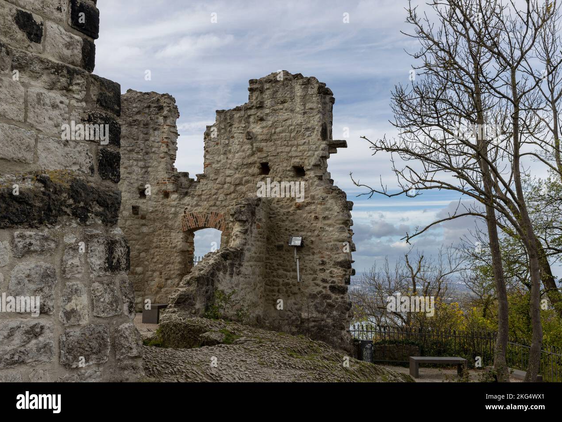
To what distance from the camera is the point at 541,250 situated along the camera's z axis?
11.2 m

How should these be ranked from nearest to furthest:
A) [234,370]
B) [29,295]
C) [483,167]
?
[29,295]
[234,370]
[483,167]

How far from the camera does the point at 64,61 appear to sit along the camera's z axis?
3126 millimetres

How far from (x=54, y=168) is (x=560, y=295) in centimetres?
1267

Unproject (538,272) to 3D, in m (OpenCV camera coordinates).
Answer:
(4.42, 1.06, 8.56)

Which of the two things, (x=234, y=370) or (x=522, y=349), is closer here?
(x=234, y=370)

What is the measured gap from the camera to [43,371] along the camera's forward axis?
2.73m

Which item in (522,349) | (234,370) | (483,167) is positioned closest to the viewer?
(234,370)

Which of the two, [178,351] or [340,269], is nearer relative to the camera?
[178,351]

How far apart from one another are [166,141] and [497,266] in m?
8.26

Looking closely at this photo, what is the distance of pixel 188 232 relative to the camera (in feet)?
39.6

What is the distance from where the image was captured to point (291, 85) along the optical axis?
10609mm

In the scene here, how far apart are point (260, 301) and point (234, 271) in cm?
120

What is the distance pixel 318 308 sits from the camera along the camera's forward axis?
32.0 ft

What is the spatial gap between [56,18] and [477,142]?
7248mm

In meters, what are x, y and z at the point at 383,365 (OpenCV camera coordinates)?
(2.32, 3.50, 11.33)

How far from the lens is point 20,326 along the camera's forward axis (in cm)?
266

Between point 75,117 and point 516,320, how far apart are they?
481 inches

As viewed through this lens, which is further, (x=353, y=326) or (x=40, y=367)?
(x=353, y=326)

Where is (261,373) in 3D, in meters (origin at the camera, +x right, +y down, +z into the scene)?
(-0.17, 1.42, 4.36)

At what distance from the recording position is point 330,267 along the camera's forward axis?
31.9 feet

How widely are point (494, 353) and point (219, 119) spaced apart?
7649mm

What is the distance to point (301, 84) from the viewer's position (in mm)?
10500
